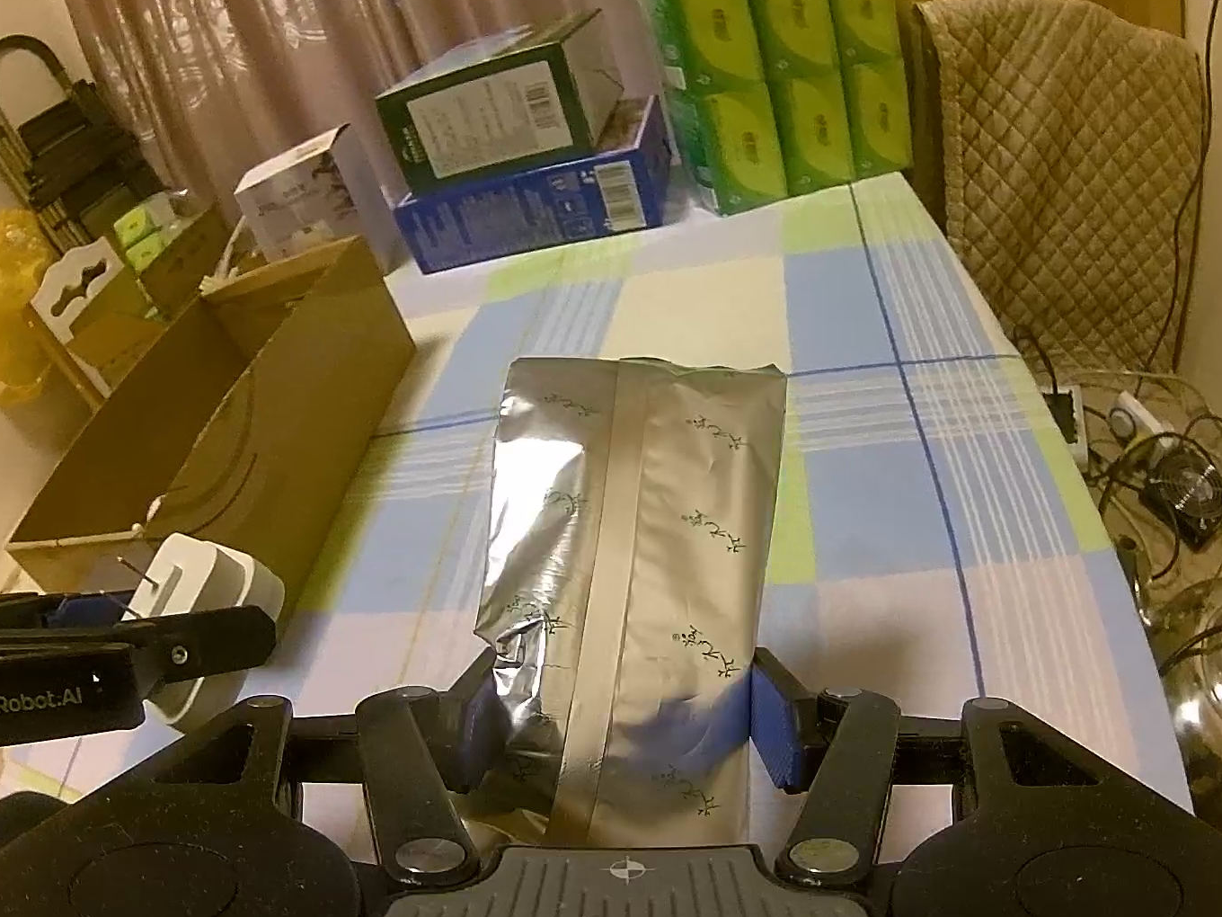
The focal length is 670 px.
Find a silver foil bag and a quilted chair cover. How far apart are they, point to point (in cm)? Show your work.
Silver foil bag: at (635, 476), depth ~ 14.1 cm
Quilted chair cover: at (1069, 108), depth ~ 55.6 cm
Difference across the image ~ 68.6 cm
Depth difference = 55.6 - 14.1 = 41.5 cm
Distance = sqrt(difference across the image**2 + depth difference**2) = sqrt(68.6**2 + 41.5**2) = 80.2 cm
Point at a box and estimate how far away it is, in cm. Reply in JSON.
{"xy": [606, 192], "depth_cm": 61.0}
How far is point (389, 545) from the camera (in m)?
0.421
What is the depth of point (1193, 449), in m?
0.637
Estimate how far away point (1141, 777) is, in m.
0.207
